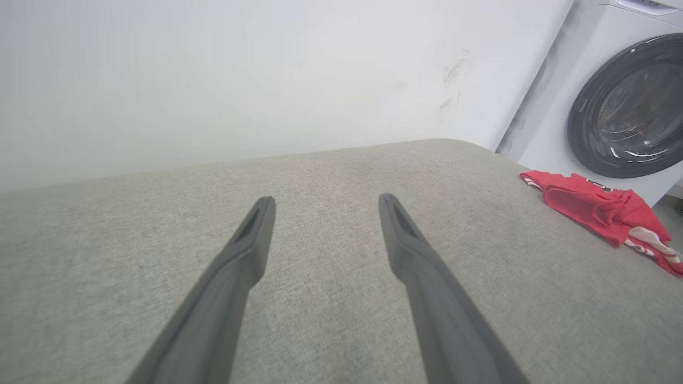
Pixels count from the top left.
Question: Is there a white wall in view? True or false?
Answer: True

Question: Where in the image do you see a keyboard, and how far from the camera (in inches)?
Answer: No keyboard in view

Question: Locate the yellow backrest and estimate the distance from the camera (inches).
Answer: Not in this picture

